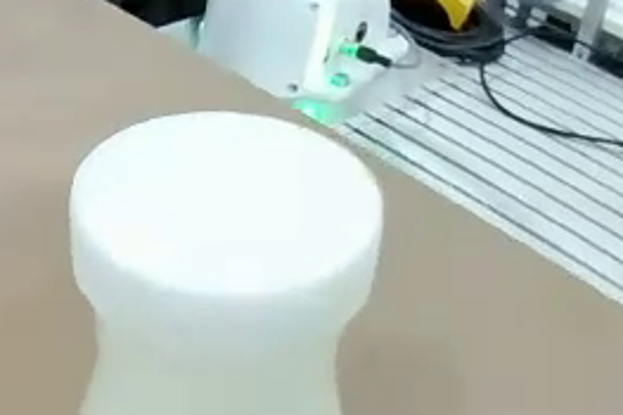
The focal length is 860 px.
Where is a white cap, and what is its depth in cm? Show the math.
Location: (221, 224)
Edges: (72, 228), (380, 228)
Apparent span = 380 - 72 = 308 px
Physical span: about 4.8 cm
Distance = focal length * physical span / apparent span = 860 * 4.8 / 308 = 13.4 cm
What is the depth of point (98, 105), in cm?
48.9
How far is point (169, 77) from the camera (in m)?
0.519
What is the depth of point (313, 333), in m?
0.129
